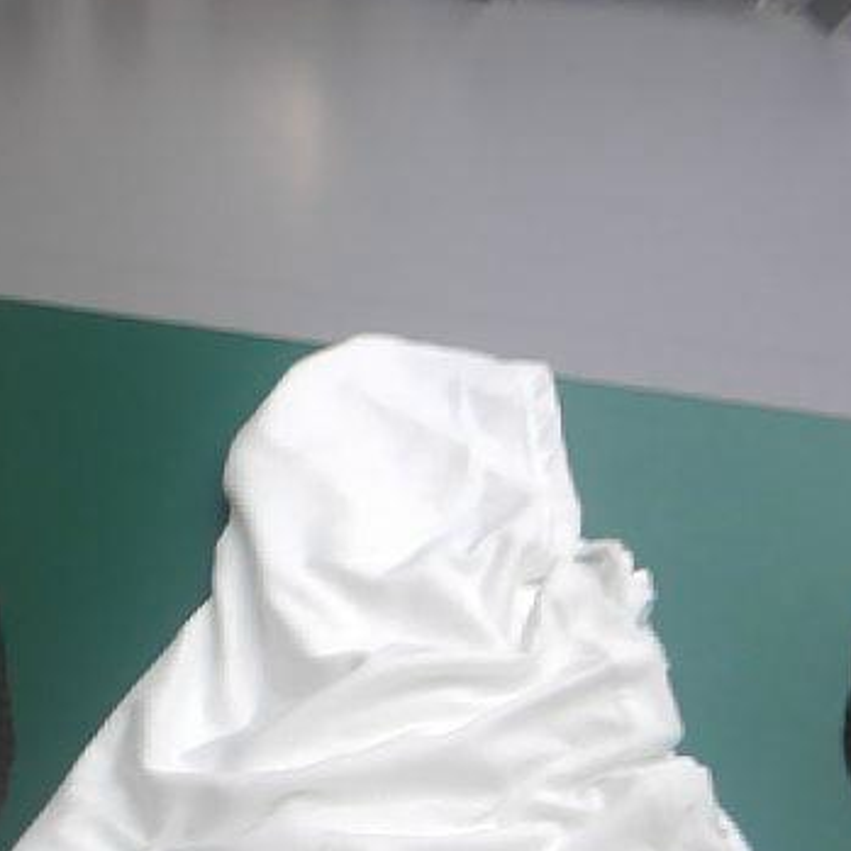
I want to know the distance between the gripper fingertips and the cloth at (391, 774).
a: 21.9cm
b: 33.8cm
b
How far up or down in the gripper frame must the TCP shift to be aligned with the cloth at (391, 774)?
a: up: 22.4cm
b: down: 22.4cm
b
